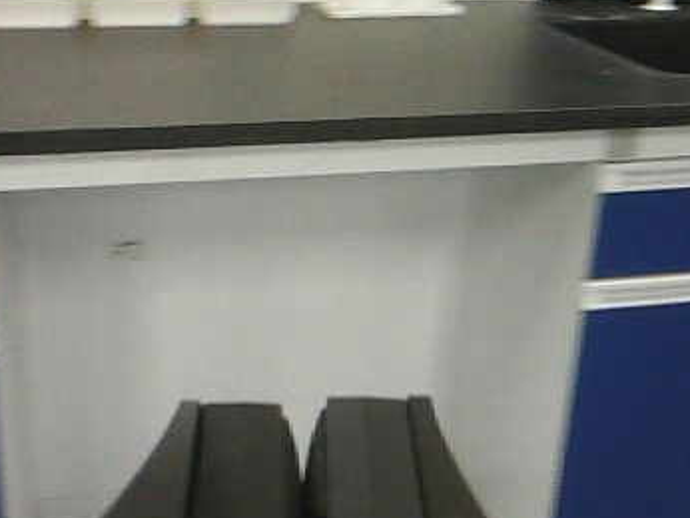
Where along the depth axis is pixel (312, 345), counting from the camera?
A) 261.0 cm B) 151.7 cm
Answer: B
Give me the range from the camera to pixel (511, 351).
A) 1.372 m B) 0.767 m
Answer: A
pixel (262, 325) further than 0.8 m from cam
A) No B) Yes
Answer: B
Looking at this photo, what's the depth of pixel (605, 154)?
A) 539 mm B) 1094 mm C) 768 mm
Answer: B
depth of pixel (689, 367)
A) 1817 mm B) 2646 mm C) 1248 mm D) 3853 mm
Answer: C
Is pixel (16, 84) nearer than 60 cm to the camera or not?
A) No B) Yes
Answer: A
